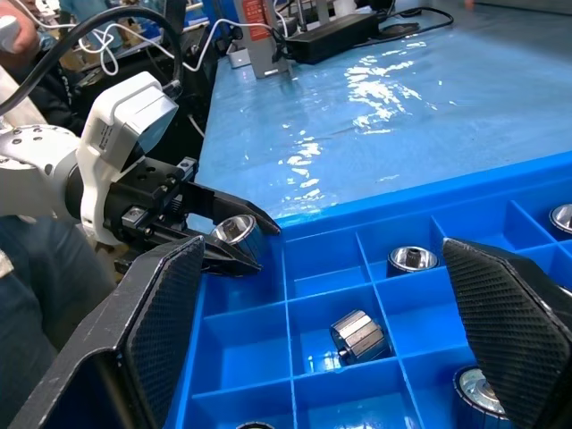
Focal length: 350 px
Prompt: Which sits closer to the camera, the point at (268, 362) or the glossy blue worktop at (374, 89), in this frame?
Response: the point at (268, 362)

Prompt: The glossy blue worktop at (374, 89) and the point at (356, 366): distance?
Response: 0.515 metres

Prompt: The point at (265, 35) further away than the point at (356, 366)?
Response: yes

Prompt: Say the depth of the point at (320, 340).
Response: 0.223 metres

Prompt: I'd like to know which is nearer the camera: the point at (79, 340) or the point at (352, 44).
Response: the point at (79, 340)

